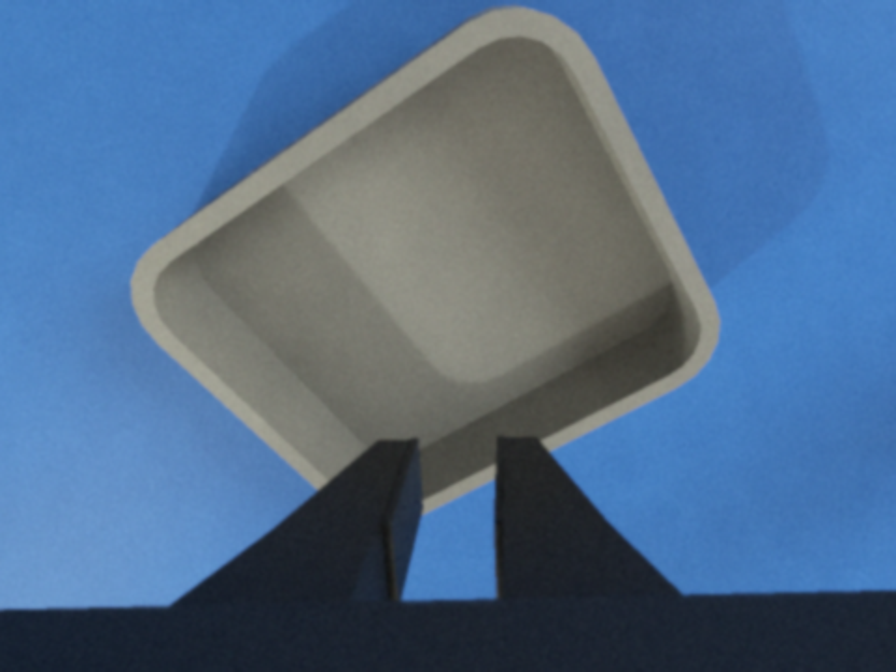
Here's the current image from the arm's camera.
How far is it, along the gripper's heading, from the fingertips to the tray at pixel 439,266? Estimated 2.6 inches.
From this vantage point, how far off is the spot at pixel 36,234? Depth: 6.3 inches.
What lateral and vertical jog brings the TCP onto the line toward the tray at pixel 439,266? 0.4 inches to the left and 1.0 inches up should do it.
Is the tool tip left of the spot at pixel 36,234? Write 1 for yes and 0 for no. 0
